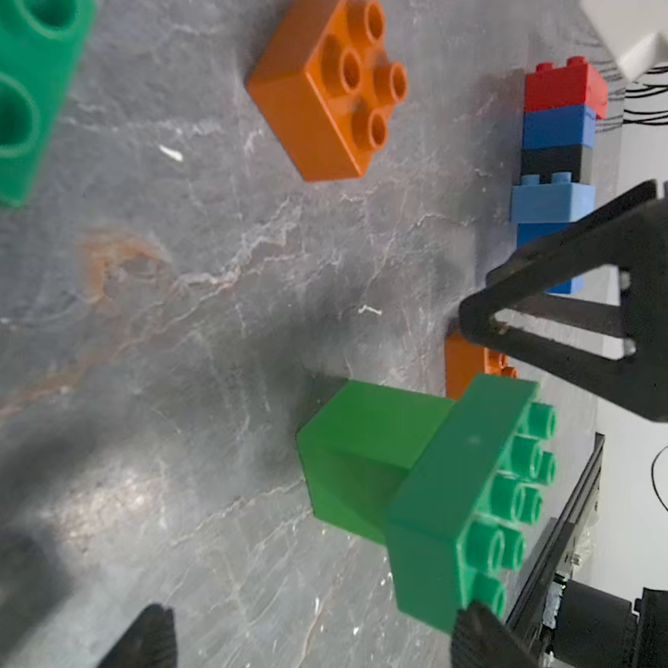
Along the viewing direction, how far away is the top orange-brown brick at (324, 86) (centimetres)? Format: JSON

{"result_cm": 11.8}

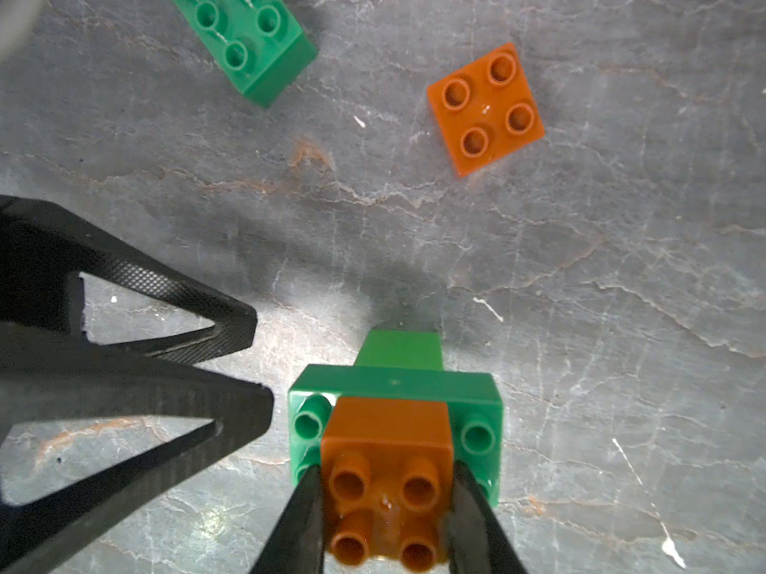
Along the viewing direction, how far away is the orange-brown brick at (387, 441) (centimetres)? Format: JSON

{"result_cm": 8.4}

